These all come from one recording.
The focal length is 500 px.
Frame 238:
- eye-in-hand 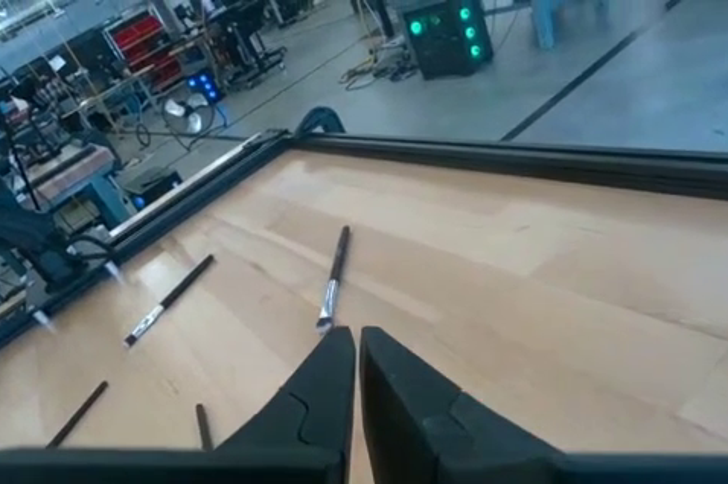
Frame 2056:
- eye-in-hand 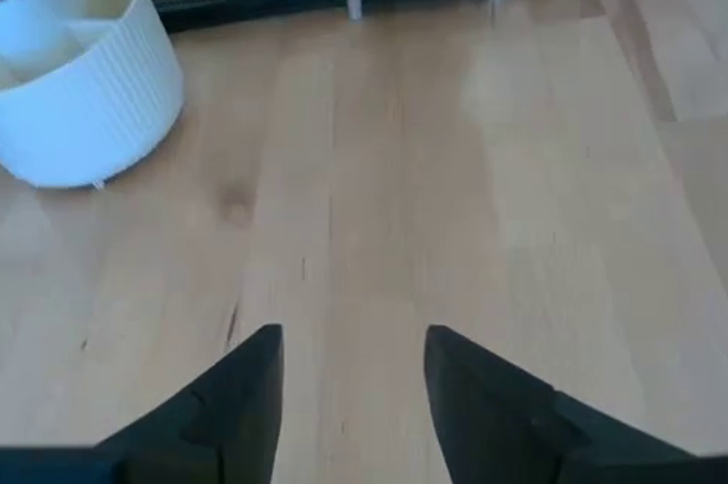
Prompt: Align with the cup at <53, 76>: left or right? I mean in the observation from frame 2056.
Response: left

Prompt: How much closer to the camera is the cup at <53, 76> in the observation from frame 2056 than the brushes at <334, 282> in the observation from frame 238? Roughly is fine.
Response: 5 inches

